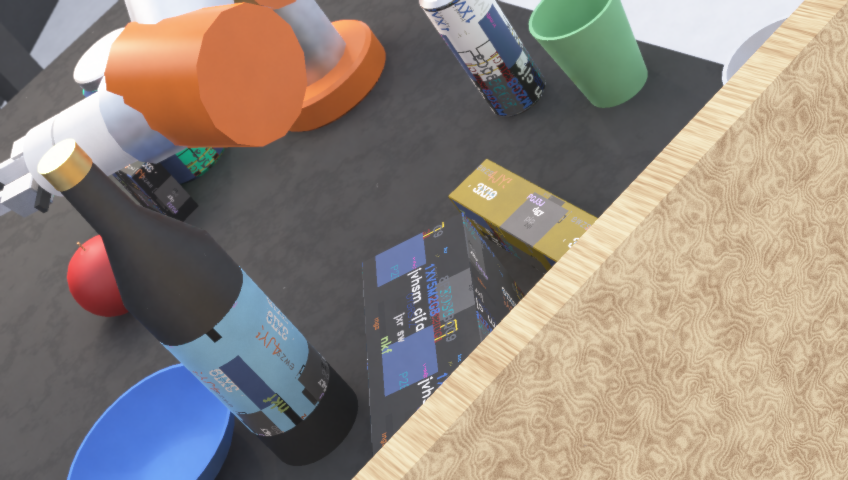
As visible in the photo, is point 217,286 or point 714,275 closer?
point 714,275

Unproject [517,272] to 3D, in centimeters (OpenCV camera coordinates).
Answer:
(7.1, 2.5, 104.6)

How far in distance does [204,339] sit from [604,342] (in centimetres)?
45.1

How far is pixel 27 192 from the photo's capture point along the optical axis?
3.444 feet

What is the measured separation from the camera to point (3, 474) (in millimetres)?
1232

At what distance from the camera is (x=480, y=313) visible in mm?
892

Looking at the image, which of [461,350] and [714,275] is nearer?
[714,275]

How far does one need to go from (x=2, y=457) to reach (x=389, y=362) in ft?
1.698

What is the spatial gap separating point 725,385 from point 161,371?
0.645 metres

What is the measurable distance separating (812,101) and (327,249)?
2.243ft

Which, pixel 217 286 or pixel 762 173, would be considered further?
pixel 217 286

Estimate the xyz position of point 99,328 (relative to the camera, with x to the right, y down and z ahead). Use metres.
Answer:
(-0.310, 0.084, 1.314)

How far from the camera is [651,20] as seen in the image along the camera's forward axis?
2706mm

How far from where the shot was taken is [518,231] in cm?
101.0

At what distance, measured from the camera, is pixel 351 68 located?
1323 millimetres

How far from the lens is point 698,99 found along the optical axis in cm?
107.1

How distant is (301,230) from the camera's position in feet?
4.078
